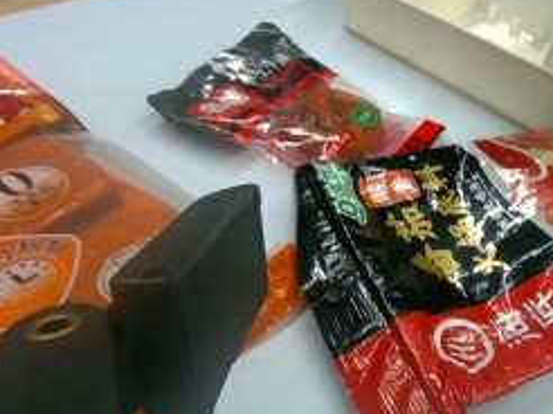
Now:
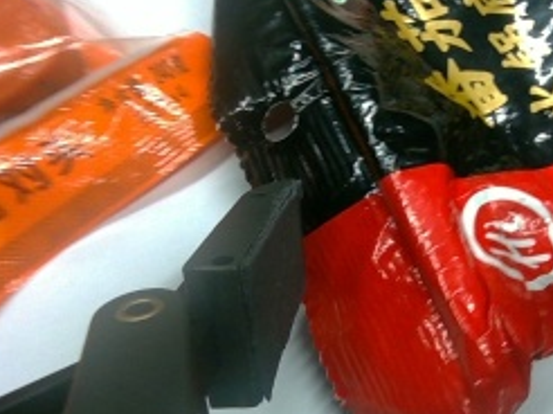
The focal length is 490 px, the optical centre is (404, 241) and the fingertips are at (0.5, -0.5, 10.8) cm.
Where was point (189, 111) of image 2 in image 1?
[286, 287]
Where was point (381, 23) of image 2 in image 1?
[386, 229]
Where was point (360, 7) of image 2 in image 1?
[374, 222]
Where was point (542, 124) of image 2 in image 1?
[480, 279]
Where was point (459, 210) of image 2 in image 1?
[432, 334]
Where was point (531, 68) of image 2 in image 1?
[474, 245]
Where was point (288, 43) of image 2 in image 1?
[338, 251]
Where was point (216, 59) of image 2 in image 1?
[298, 258]
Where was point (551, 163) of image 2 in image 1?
[485, 301]
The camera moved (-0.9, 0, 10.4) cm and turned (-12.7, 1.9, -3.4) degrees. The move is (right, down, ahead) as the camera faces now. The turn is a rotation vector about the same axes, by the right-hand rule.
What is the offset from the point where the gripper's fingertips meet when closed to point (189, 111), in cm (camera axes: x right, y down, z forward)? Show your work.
Match in image 1: (286, 287)
Lens distortion: small
Corrected for the turn = (286, 287) rotated by (12.7, -1.9, 3.4) degrees = (269, 170)
Shift in x = 269 - 189 = 80 px
Pixels from centre = 269 - 404 = -135 px
Depth = (focal length · move right - pixels from centre · move ahead) / shift = (490 · (-0.9) - (-135) · 10.4) / 80 = (-441 - (-1404)) / 80 = 963 / 80 = 12.0 cm
Right of the camera = (x - centre x) · depth / focal length = (189 - 404) · 12.0 / 490 = -5.3 cm
Down from the camera = (y - centre y) · depth / focal length = (111 - 241) · 12.0 / 490 = -3.2 cm
Offset = (right, down, depth) - fingertips = (-5.3, -3.2, 12.0) - (0.5, -0.5, 10.8) = (-5.8, -2.7, 1.2) cm
Is that point where the fingertips would close? no
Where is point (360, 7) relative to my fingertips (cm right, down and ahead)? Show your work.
Match in image 1: (374, 222)
Lens distortion: small
Corrected for the turn = (374, 222) rotated by (12.7, -1.9, 3.4) degrees = (361, 108)
Shift in y = 108 - 7 = 101 px
Pixels from centre = 108 - 241 = -133 px
Depth = (focal length · move down - pixels from centre · move ahead) / shift = (490 · 0 - (-133) · 10.4) / 101 = (0 - (-1383.2)) / 101 = 1383.2 / 101 = 13.7 cm
Right of the camera = (x - centre x) · depth / focal length = (360 - 404) · 13.7 / 490 = -1.2 cm
Down from the camera = (y - centre y) · depth / focal length = (7 - 241) · 13.7 / 490 = -6.5 cm
Offset = (right, down, depth) - fingertips = (-1.2, -6.5, 13.7) - (0.5, -0.5, 10.8) = (-1.7, -6.0, 2.9) cm
Is that point where the fingertips would close? no
